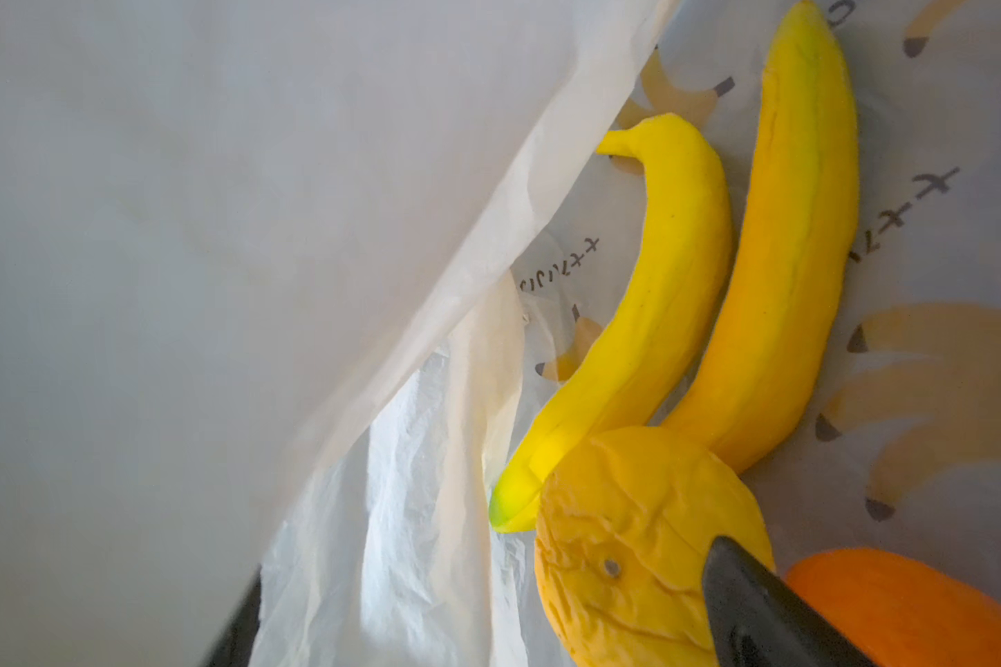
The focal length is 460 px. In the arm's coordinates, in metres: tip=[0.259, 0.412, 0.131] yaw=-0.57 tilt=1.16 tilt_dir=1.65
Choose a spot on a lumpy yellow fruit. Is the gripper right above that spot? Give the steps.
Lumpy yellow fruit: pixel (625, 579)
Going straight down, the gripper lands at: (612, 563)
Error right in the picture: about 0.002 m
Error up in the picture: about -0.003 m
Picture right, in the arm's axes = (cos(yaw), sin(yaw)) = (cos(-0.57), sin(-0.57)) = (0.842, -0.540)
Picture up, in the arm's axes = (-sin(yaw), cos(yaw)) = (0.540, 0.842)
Move = error right * picture right + error up * picture up = 0.002 * (0.842, -0.540) + (-0.003) * (0.540, 0.842) = (0.000, -0.004) m
Target = tip + move = (0.259, 0.412) + (0.000, -0.004) = (0.259, 0.408) m
Length of the move = sqrt(0.000^2 + (-0.004)^2) = 0.004 m
Lined up (within 0.02 m)? 0.004 < 0.02, so yes
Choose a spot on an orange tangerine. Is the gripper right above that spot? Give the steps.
Orange tangerine: pixel (949, 634)
Going straight down, the gripper lands at: (612, 563)
Error right in the picture: about 0.051 m
Error up in the picture: about -0.010 m
Picture right, in the arm's axes = (cos(yaw), sin(yaw)) = (cos(-0.57), sin(-0.57)) = (0.842, -0.540)
Picture up, in the arm's axes = (-sin(yaw), cos(yaw)) = (0.540, 0.842)
Move = error right * picture right + error up * picture up = 0.051 * (0.842, -0.540) + (-0.010) * (0.540, 0.842) = (0.038, -0.036) m
Target = tip + move = (0.259, 0.412) + (0.038, -0.036) = (0.297, 0.376) m
Length of the move = sqrt(0.038^2 + (-0.036)^2) = 0.052 m
Lined up (within 0.02 m)? 0.052 >= 0.02, so no
